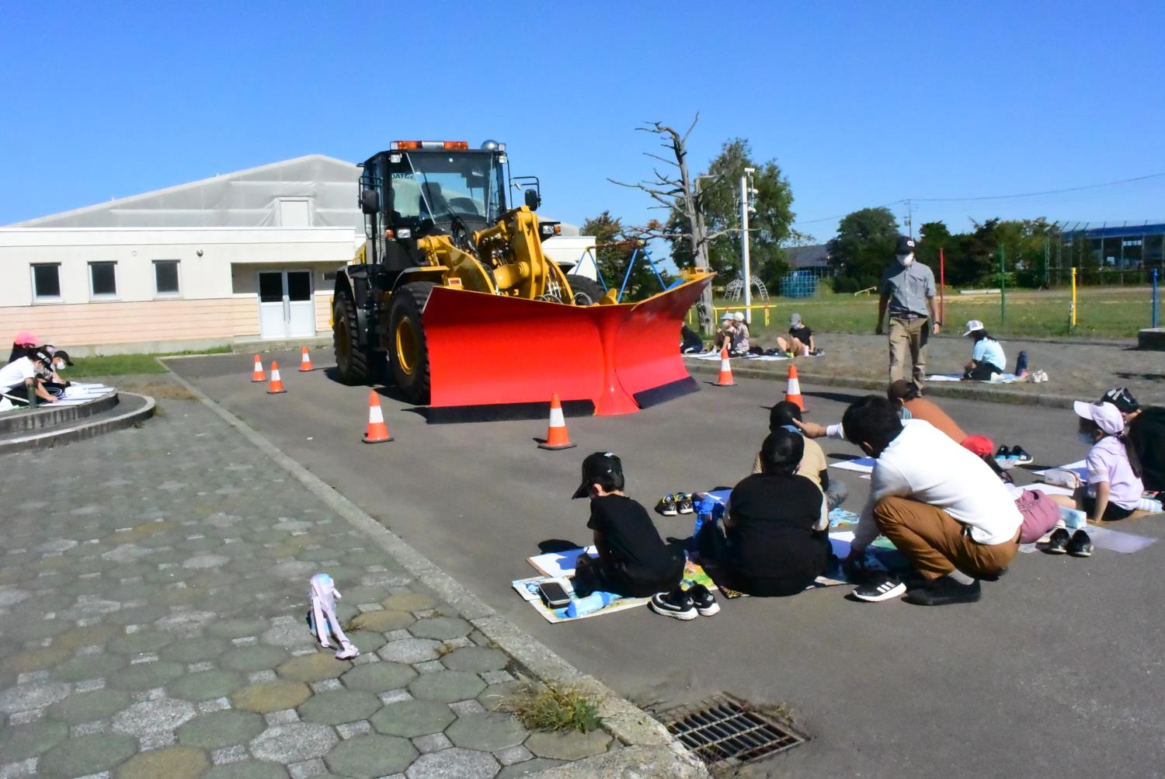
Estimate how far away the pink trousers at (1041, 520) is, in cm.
593.0
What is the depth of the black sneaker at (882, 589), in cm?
519.5
